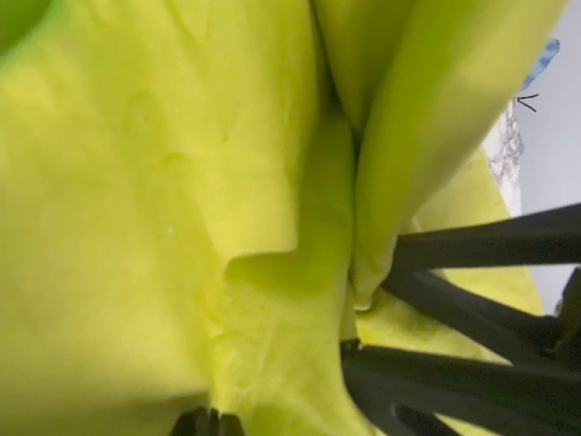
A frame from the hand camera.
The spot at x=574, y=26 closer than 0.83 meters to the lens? Yes
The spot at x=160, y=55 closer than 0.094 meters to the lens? Yes
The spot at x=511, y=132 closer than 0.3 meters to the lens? No
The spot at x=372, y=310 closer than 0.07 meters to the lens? No
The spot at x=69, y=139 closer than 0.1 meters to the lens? Yes
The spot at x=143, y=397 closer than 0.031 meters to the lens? No
